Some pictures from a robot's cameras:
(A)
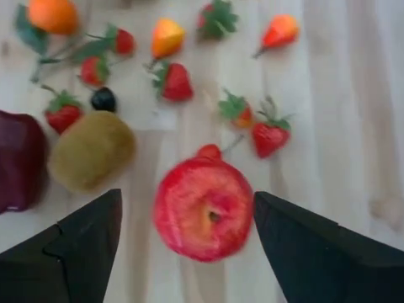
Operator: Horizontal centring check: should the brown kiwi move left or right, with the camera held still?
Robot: right
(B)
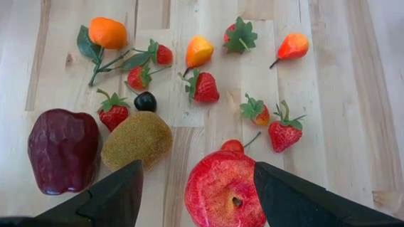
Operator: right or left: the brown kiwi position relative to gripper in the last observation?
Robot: left
